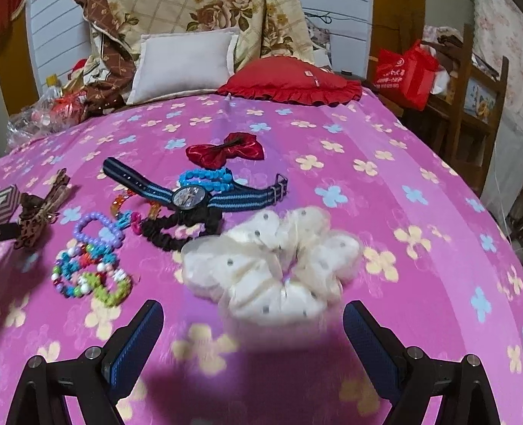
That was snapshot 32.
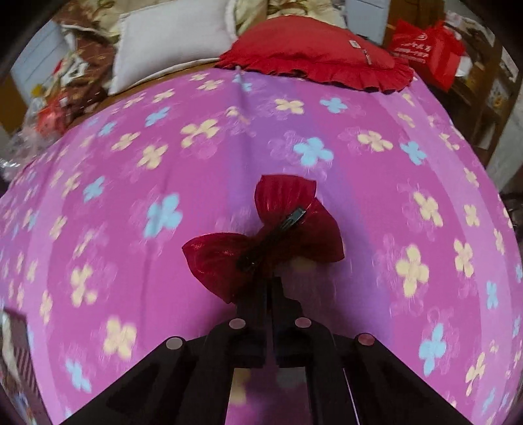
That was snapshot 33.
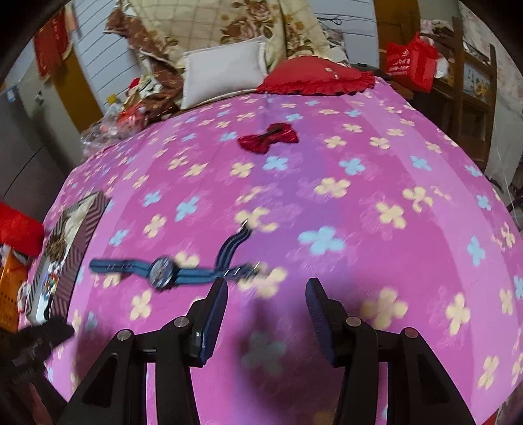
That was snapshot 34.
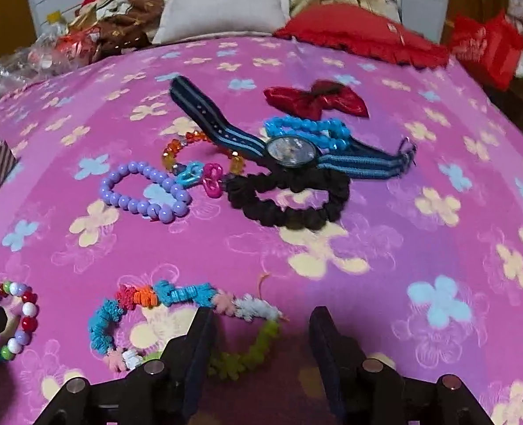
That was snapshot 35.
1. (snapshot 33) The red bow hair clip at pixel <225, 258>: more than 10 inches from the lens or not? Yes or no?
no
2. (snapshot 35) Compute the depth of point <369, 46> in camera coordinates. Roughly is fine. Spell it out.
seventeen inches
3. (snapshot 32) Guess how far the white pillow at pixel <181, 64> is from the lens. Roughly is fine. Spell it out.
twenty-eight inches
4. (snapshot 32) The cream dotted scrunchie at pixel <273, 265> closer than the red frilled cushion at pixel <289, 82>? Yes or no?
yes
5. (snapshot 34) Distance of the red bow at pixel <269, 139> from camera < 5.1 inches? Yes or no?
no
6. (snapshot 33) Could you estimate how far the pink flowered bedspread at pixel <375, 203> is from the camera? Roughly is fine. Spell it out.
six inches
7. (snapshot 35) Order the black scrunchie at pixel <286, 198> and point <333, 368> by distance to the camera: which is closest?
point <333, 368>
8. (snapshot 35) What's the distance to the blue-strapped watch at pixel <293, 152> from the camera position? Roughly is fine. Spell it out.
eight inches
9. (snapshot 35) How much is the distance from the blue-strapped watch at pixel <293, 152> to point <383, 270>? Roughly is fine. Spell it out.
four inches
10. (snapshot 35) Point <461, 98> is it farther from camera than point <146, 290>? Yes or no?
yes
